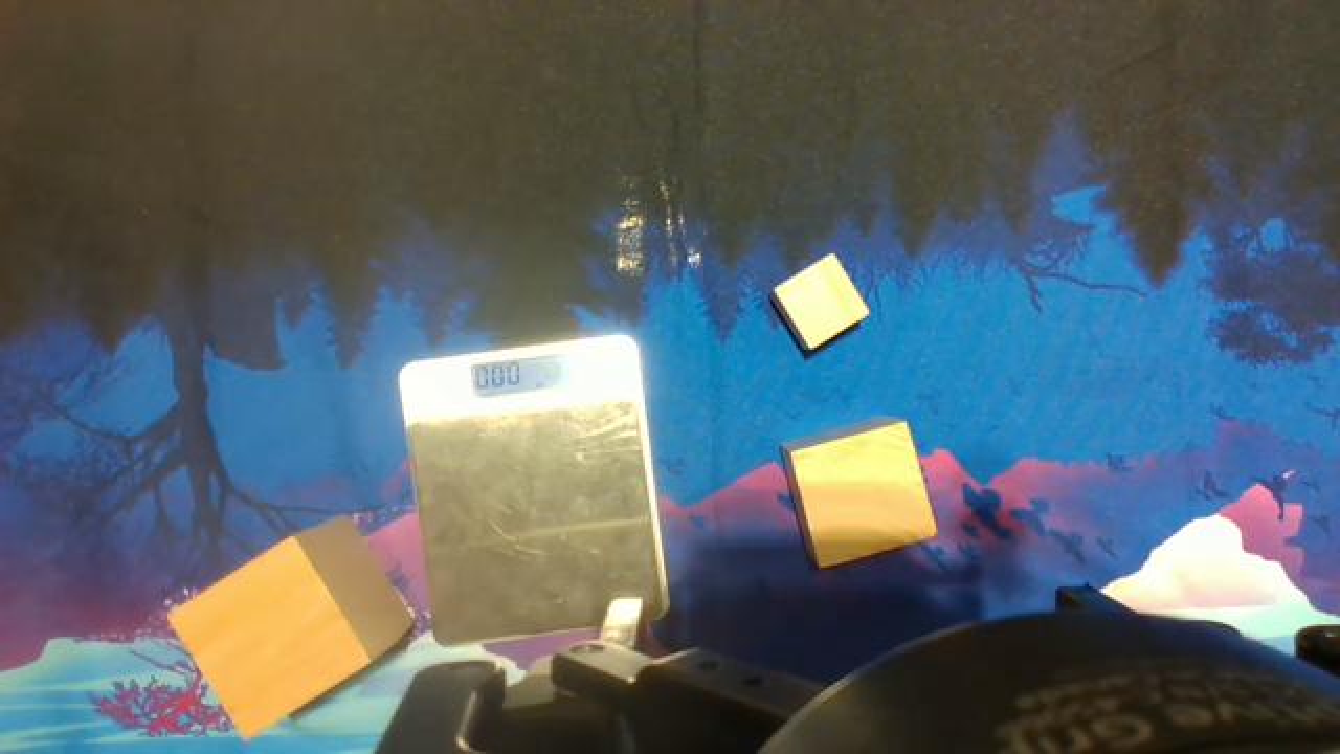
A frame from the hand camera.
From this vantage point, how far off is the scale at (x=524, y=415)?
413 millimeters.
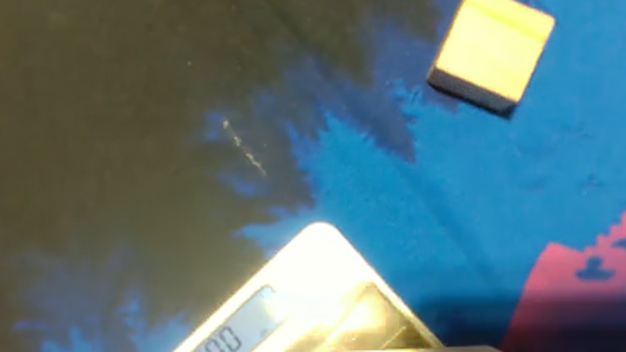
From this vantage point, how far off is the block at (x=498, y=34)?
252 millimeters.
